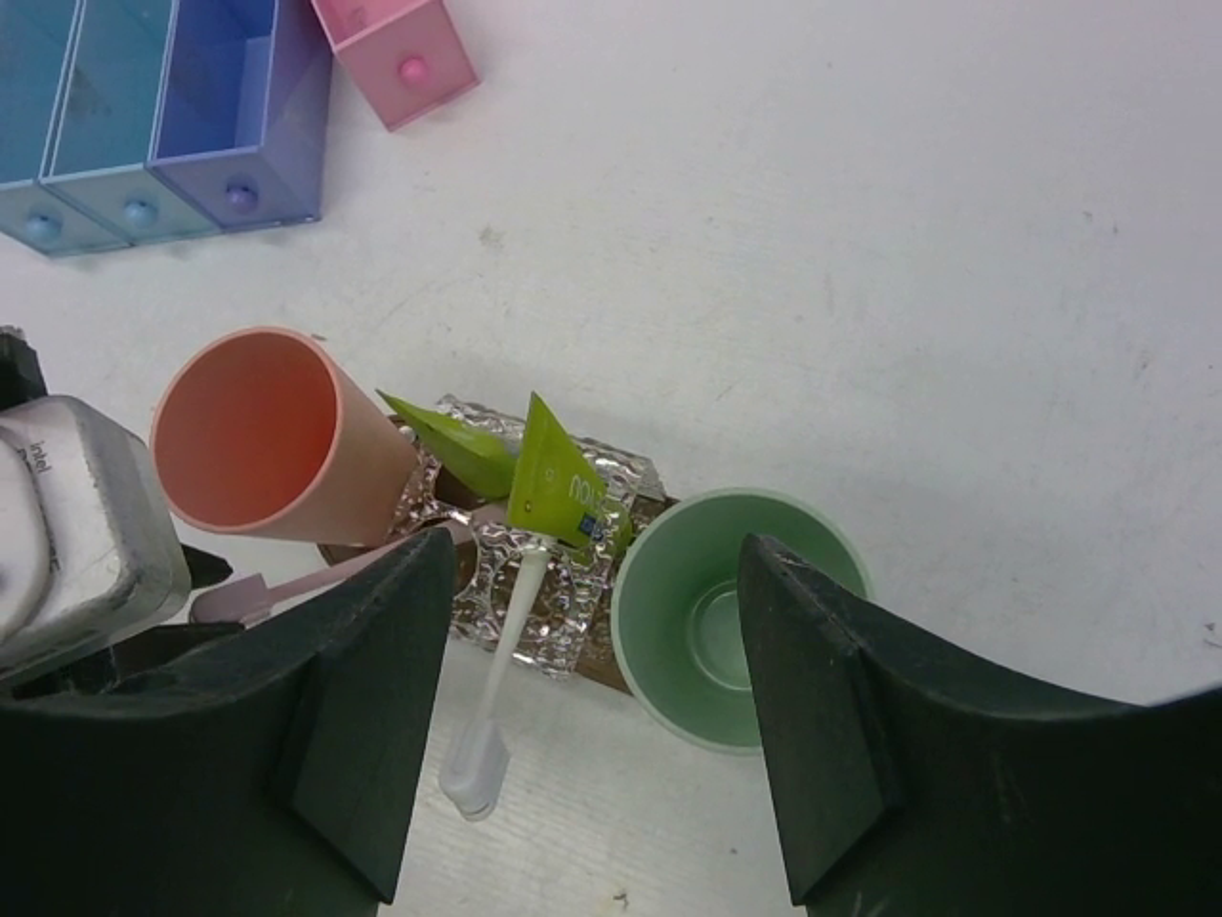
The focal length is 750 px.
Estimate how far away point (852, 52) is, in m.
0.475
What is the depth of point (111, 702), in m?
0.064
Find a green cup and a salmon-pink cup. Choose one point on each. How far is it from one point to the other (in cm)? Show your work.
Green cup: at (676, 635), depth ≈ 35.4 cm
Salmon-pink cup: at (273, 447), depth ≈ 37.3 cm
Gap across the image ≈ 21.8 cm
Depth gap = 37.3 − 35.4 = 1.9 cm
Straight-line distance = √(gap across the image² + depth gap²) = √(21.8² + 1.9²) = 21.9 cm
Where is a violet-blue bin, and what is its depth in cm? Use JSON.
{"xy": [239, 106], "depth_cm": 54.9}
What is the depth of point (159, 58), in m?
0.568
